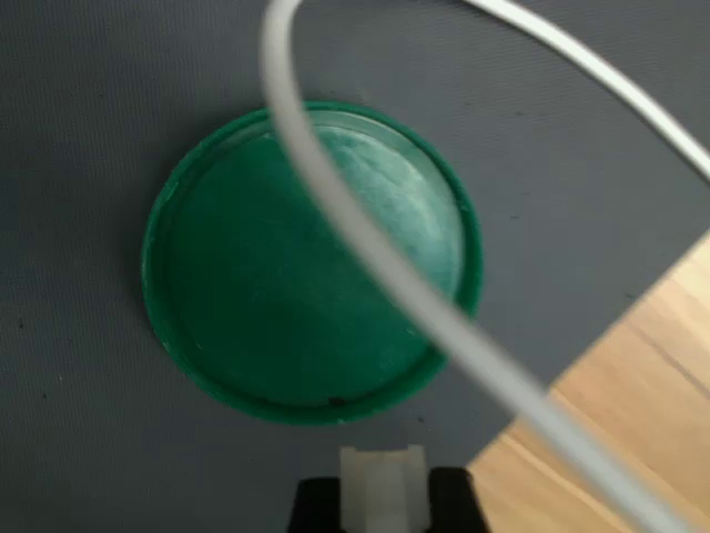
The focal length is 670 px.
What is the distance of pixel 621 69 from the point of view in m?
0.181

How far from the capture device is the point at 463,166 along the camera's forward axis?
184mm

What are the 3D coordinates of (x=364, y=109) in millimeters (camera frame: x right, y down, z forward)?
(2, -40, 172)

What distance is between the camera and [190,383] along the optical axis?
0.635 ft

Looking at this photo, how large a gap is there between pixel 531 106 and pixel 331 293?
2.91 inches

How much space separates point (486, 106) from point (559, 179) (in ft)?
0.097

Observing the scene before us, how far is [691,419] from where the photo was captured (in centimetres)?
21.6

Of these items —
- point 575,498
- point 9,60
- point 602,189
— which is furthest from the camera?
point 575,498

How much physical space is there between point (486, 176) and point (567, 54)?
37mm

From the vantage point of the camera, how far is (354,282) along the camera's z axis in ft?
0.611

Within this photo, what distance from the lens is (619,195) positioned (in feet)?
0.627

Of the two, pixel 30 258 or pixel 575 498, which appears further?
pixel 575 498

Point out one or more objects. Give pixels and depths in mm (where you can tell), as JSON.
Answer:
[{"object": "lid", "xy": [311, 261], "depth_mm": 183}, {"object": "white terminal", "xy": [382, 489]}]

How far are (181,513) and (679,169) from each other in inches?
6.95

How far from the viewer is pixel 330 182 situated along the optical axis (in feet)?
0.582

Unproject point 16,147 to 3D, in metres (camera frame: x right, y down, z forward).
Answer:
(-0.085, -0.030, 0.169)

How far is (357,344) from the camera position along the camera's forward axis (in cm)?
19.1

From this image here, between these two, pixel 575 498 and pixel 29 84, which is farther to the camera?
pixel 575 498
